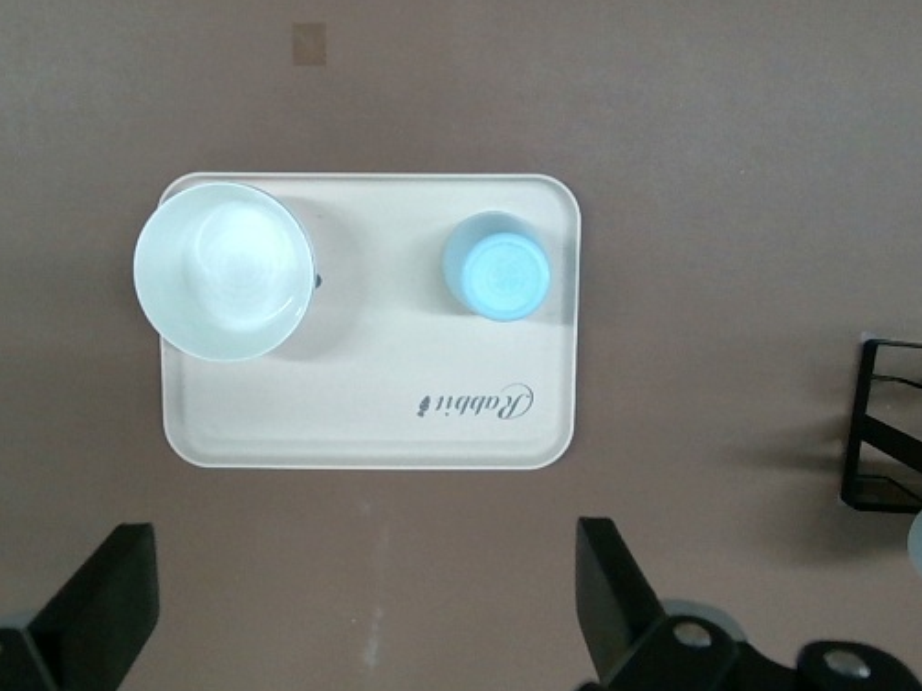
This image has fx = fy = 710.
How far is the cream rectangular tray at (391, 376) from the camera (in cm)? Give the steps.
Actual size ≈ 22.2 cm
Edges: (369, 468), (371, 175)
Apparent size = √((371 - 369)² + (468 - 175)²) = 293 px
Distance = focal length × actual size / apparent size = 710 × 22.2 / 293 = 53.8 cm
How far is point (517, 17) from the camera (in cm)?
50.7
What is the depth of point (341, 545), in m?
0.552
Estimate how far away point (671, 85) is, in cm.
51.3
